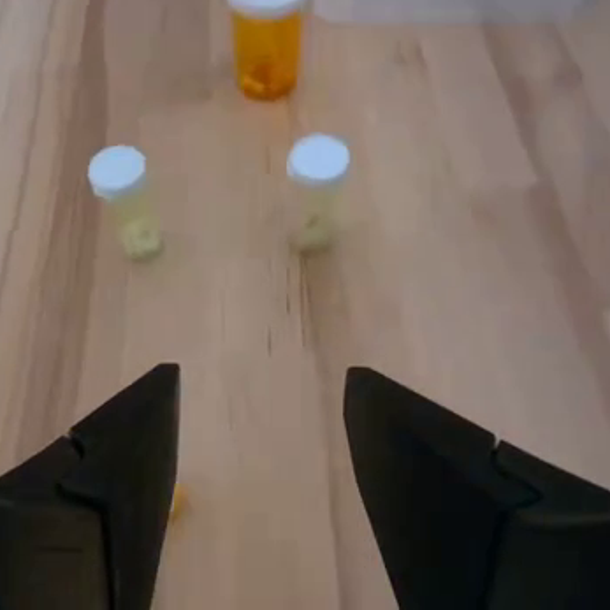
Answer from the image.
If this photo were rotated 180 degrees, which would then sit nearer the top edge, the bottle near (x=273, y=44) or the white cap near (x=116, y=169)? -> The white cap.
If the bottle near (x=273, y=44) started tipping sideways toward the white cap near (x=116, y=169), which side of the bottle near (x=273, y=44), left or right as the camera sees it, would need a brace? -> Left.
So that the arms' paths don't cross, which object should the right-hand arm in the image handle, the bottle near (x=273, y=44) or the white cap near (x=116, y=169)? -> The bottle.
